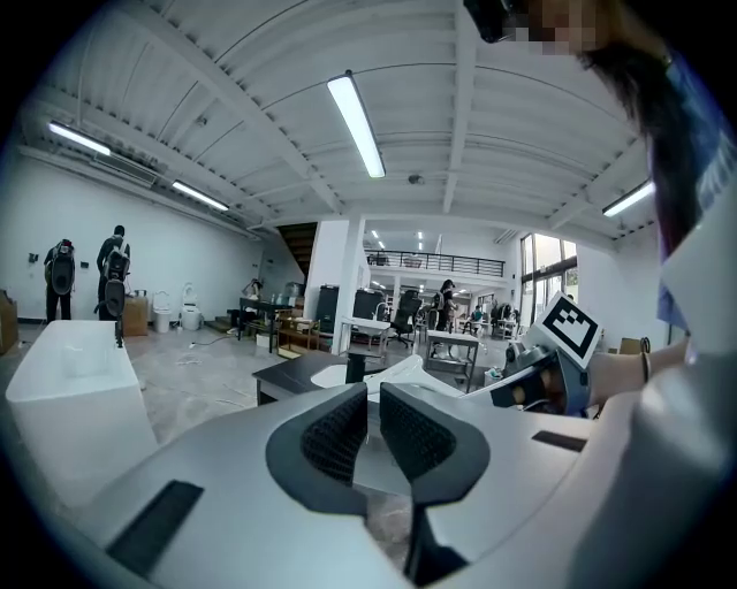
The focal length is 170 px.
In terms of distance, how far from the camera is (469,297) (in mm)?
4679

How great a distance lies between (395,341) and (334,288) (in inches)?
67.27

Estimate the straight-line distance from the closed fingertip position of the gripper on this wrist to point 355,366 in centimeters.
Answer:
41.9

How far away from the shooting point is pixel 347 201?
3.07 meters

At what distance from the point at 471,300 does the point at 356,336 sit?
11.574 ft

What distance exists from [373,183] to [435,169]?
0.97 meters

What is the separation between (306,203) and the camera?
10.396ft

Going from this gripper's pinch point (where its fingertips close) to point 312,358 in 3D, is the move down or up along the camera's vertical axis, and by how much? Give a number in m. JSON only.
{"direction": "down", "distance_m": 0.285}

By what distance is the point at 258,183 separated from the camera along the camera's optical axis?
96.94 inches

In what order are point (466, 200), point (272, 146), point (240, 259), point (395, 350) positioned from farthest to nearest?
point (240, 259)
point (395, 350)
point (466, 200)
point (272, 146)

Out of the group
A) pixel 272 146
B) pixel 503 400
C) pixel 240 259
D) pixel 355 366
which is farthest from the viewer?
pixel 240 259

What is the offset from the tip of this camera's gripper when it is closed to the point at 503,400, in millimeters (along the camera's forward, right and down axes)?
(14, 114, 43)

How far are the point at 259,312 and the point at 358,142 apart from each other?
12.018 feet

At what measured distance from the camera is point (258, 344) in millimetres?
2938

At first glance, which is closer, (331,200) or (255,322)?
(331,200)

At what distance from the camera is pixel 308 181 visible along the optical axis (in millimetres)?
2193

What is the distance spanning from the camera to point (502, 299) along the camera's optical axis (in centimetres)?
443.2

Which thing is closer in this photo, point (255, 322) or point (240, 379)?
point (240, 379)

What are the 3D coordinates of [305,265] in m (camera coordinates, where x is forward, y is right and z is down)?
(4.952, -1.969, -0.940)

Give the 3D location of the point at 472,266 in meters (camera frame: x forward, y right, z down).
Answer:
(4.557, 2.885, -0.873)

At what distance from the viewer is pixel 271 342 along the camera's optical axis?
8.889 feet

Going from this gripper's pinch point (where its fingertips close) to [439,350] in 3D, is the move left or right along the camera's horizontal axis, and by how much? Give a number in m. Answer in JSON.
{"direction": "right", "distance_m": 0.977}

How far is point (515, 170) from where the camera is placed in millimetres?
1491

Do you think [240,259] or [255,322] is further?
[240,259]

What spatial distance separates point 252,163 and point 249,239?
9.960 feet

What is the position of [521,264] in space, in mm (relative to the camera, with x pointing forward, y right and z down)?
(4248, 4468, -983)

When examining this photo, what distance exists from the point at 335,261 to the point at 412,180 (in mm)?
2710
